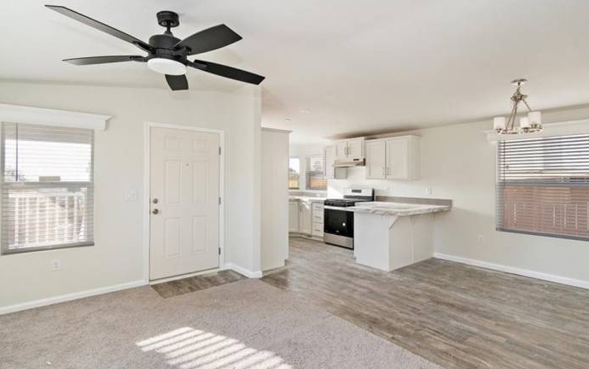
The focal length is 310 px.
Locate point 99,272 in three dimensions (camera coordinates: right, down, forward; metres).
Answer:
(-2.25, 1.02, 3.59)

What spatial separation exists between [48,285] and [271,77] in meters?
3.25

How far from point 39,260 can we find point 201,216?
1.77 metres

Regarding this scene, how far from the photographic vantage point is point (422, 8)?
1889 mm

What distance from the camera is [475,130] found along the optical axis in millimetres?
4946

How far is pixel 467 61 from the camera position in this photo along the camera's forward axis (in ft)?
8.61

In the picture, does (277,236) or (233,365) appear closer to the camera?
(233,365)

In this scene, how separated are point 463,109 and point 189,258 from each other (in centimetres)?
434

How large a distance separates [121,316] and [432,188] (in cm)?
504

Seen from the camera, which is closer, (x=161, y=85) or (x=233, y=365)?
(x=233, y=365)

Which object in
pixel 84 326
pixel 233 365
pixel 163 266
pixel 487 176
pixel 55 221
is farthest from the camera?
pixel 487 176

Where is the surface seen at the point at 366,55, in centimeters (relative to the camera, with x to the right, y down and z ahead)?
(63, -113, 264)

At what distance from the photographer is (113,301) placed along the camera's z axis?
3.39 meters

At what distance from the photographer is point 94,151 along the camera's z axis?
352 cm

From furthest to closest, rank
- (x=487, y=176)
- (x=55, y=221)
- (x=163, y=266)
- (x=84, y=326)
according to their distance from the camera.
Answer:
(x=487, y=176) > (x=163, y=266) > (x=55, y=221) > (x=84, y=326)

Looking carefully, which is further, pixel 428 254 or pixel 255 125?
pixel 428 254

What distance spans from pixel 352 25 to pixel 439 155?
401 cm

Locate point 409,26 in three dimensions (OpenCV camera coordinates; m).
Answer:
(0.81, -1.11, 2.11)

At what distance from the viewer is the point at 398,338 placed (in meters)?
2.62

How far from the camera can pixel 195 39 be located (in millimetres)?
1759

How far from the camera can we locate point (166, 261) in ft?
13.3

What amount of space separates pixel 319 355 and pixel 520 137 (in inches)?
170

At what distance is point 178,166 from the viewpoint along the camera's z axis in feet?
13.5
